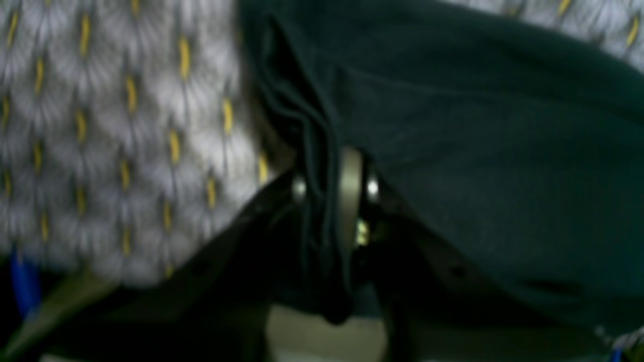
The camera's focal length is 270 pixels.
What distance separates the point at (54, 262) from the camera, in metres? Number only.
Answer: 0.141
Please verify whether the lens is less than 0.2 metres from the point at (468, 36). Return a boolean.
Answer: True
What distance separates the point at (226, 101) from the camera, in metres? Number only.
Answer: 0.111
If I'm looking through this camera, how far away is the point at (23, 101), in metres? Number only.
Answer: 0.111
